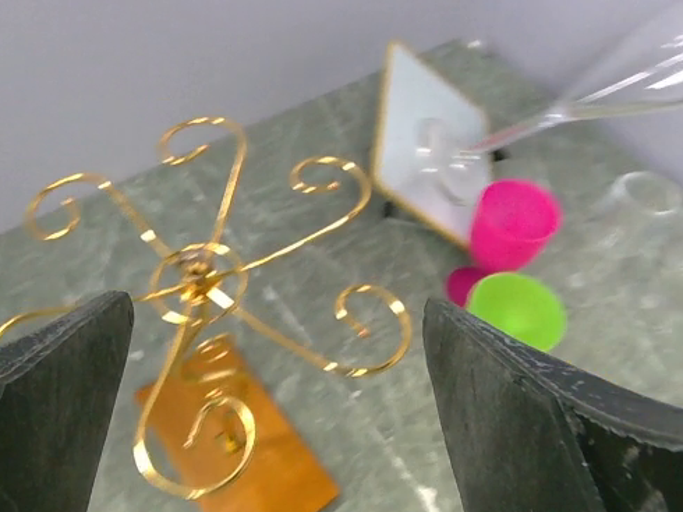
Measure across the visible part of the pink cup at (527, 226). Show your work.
Real span ~ 8.8 cm
Edge pixels: (471, 226), (558, 226)
Apparent span = 558 - 471 = 87 px
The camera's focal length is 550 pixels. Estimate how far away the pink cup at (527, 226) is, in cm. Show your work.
Depth = focal length * real span / apparent span = 550 * 8.8 / 87 = 55.6 cm
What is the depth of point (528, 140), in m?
0.86
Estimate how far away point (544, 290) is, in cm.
50.5
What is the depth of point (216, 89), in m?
0.79
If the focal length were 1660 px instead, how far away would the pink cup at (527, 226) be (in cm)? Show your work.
Depth = focal length * real span / apparent span = 1660 * 8.8 / 87 = 167.9 cm
